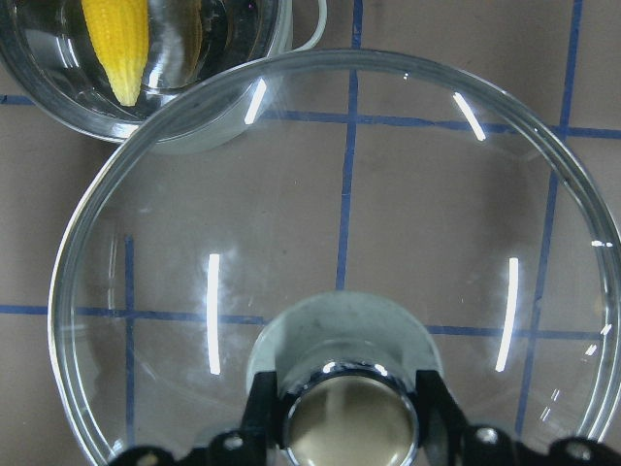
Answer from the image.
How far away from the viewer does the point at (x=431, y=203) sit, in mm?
510 millimeters

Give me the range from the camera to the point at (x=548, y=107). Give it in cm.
49.5 centimeters

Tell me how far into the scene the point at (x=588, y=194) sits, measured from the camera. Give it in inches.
7.0 inches

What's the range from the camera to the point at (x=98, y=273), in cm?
51.6 centimeters

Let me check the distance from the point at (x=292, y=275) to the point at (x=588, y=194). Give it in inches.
14.6 inches

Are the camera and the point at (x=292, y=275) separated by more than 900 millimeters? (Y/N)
N

